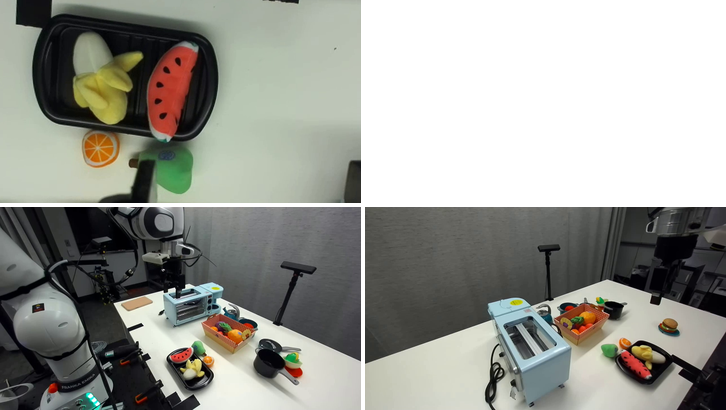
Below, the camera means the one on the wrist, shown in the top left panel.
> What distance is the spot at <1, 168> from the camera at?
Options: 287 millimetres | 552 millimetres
552 millimetres
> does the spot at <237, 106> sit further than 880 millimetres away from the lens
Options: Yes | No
No
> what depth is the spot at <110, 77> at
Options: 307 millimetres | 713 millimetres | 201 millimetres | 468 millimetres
468 millimetres
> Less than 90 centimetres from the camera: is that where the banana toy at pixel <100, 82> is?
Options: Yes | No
Yes
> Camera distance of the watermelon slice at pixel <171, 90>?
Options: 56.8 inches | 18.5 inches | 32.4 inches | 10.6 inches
18.5 inches
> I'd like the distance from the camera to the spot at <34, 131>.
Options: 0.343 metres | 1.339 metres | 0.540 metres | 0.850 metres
0.540 metres
